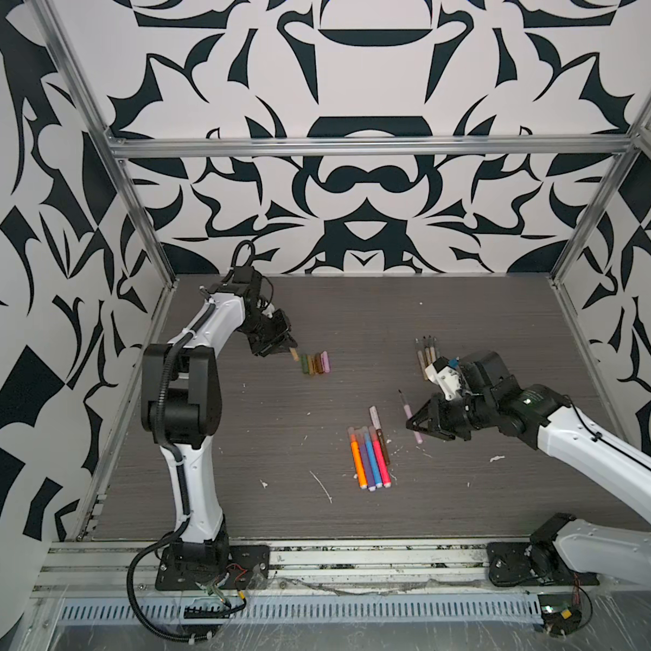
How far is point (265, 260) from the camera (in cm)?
123.0
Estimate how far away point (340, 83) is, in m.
0.864
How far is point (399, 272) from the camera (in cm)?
126.7
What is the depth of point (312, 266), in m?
1.250
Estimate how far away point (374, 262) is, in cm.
124.0
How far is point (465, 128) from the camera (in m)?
0.940
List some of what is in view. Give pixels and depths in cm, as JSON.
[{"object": "white slotted cable duct", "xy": [472, 608], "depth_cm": 71.3}, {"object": "aluminium frame crossbar", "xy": [294, 146], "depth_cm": 97.2}]
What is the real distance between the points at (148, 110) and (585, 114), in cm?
96.6
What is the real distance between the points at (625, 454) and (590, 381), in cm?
60.7
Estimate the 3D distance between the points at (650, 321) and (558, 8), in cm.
65.6
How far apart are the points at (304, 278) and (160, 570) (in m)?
0.813
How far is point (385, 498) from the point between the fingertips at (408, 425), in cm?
17.5
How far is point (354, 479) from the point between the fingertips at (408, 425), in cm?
18.2
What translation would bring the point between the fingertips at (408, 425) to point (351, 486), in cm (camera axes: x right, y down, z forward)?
-10.8, 14.2, 6.4
